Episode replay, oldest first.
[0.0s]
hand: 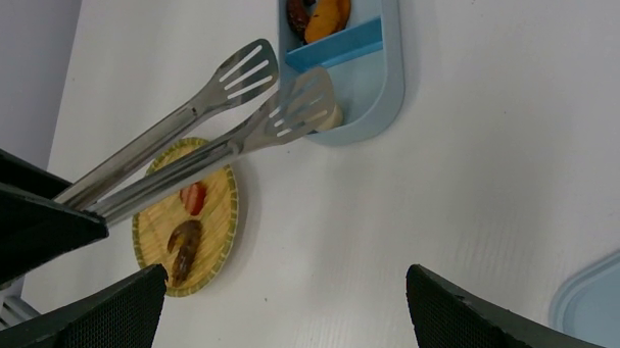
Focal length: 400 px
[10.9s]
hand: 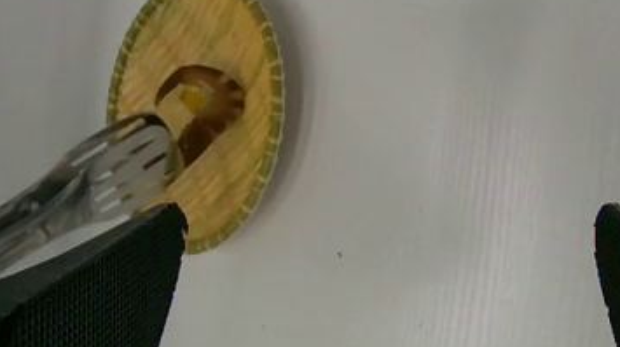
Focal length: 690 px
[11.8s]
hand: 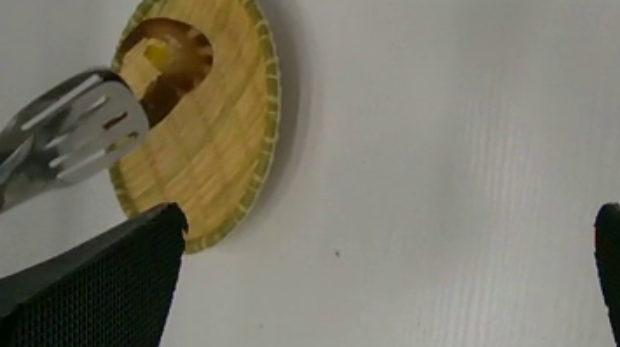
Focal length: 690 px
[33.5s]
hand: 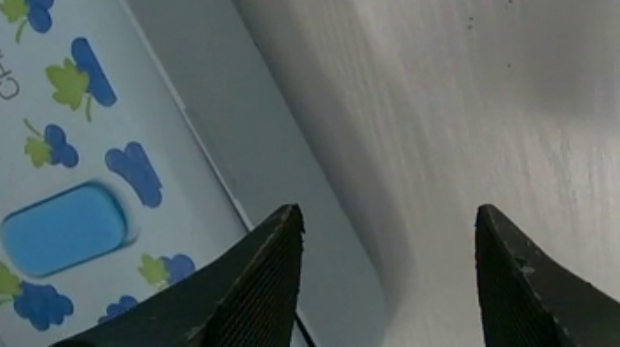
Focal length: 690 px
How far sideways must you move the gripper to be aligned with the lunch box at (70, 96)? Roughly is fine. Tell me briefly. 8 centimeters left, approximately.
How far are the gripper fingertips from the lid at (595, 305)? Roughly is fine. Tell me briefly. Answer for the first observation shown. Around 21 centimeters, I'd say.
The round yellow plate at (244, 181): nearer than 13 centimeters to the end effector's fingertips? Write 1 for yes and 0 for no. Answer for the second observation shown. 0
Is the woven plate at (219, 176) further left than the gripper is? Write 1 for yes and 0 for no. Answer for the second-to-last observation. 1
